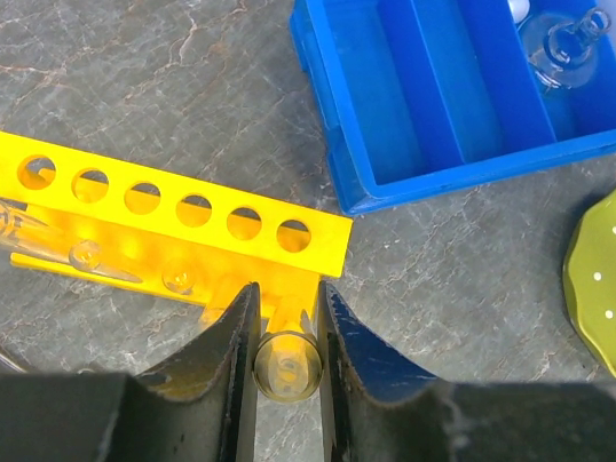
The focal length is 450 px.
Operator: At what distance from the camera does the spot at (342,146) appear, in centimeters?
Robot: 34.3
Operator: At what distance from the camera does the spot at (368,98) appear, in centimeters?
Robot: 40.4
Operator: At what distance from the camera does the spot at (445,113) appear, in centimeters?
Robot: 34.9
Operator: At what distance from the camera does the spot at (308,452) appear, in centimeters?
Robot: 34.9
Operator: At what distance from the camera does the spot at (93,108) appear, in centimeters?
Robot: 36.4
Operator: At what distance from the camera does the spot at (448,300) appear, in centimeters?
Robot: 38.9
